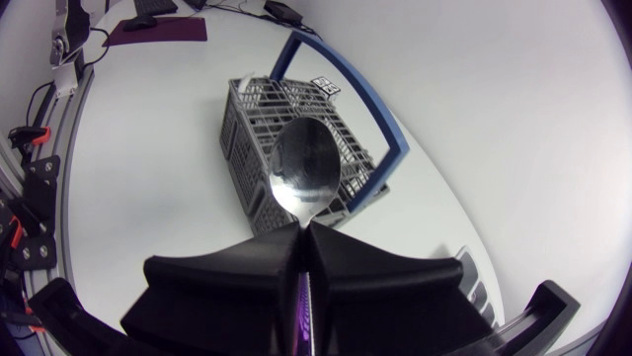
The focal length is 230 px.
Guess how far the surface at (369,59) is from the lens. 780 mm
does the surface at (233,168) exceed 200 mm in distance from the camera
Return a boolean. true
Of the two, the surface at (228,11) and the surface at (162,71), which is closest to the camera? the surface at (162,71)
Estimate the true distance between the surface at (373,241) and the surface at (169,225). 321 mm
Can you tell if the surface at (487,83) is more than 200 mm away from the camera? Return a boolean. true
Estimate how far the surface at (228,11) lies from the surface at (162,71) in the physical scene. 632 mm
